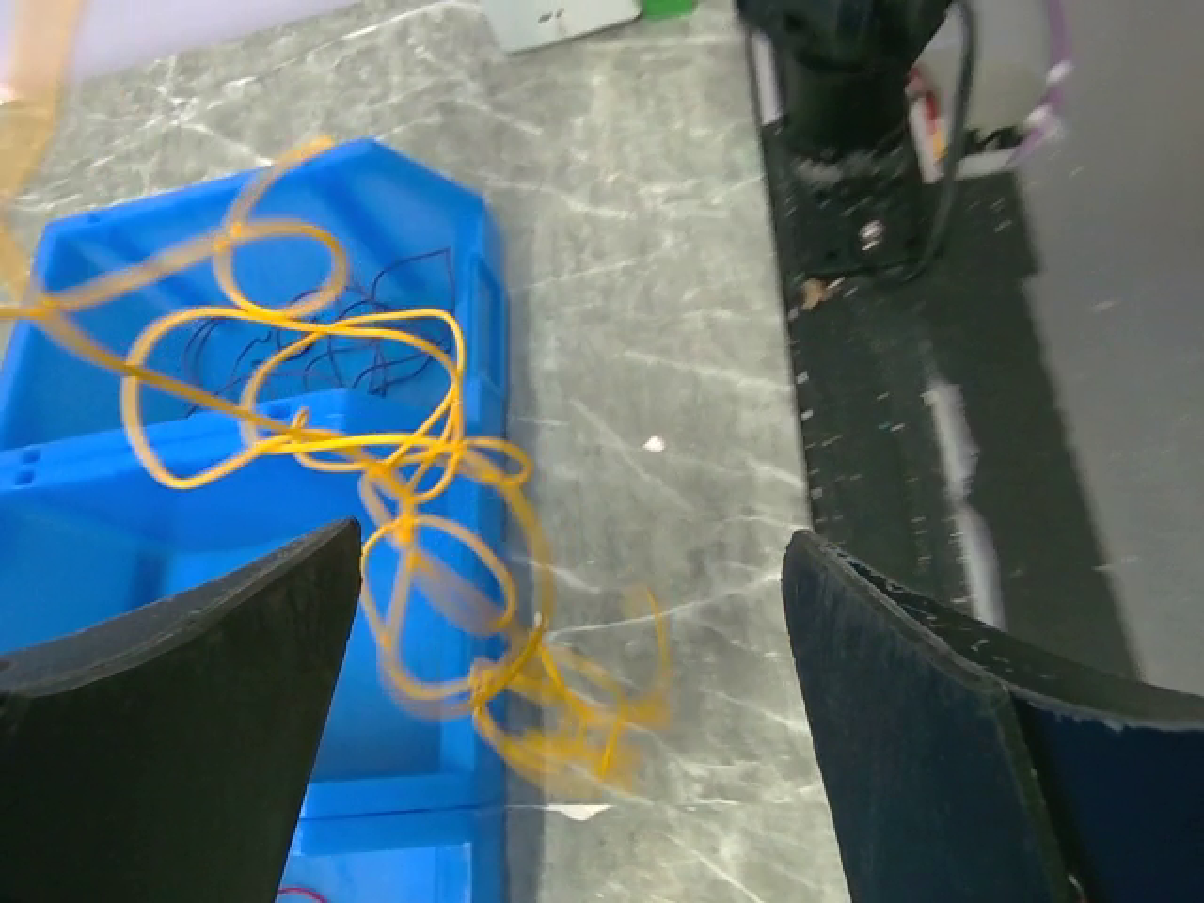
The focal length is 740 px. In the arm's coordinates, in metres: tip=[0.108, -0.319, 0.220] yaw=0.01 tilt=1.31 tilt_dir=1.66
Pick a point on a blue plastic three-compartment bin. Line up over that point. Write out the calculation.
Blue plastic three-compartment bin: at (98, 540)
Where the gripper would land: (714, 679)
Error right in the picture: about -0.318 m
Error up in the picture: about 0.069 m
Picture right, in the arm's axes = (cos(yaw), sin(yaw)) = (cos(0.01), sin(0.01)) = (1.000, 0.010)
Picture up, in the arm's axes = (-sin(yaw), cos(yaw)) = (-0.010, 1.000)
Move = error right * picture right + error up * picture up = -0.318 * (1.000, 0.010) + 0.069 * (-0.010, 1.000) = (-0.319, 0.066) m
Goal = tip + move = (0.108, -0.319) + (-0.319, 0.066) = (-0.211, -0.253) m
Distance to move = sqrt((-0.319)^2 + 0.066^2) = 0.326 m
Lined up already (within 0.02 m)? 0.326 >= 0.02, so no
